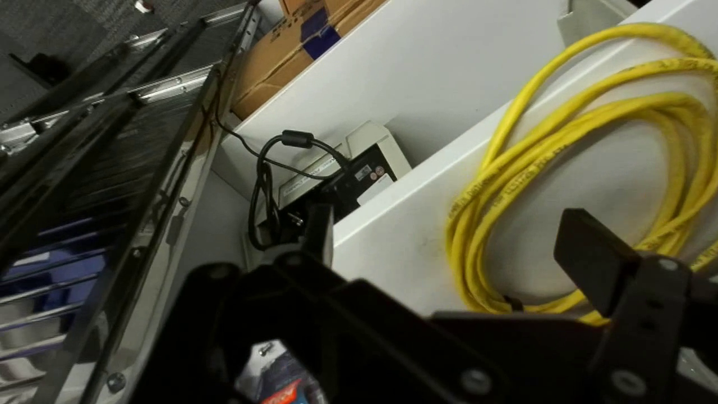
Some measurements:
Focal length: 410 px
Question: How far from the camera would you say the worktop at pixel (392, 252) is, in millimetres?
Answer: 215

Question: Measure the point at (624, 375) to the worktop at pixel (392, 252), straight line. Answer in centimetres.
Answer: 14.9

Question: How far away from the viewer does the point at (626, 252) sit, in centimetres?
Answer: 12.5

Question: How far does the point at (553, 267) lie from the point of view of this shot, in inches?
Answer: 9.7

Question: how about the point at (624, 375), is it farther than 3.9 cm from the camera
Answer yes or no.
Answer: yes

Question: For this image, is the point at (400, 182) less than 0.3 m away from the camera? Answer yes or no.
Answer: yes

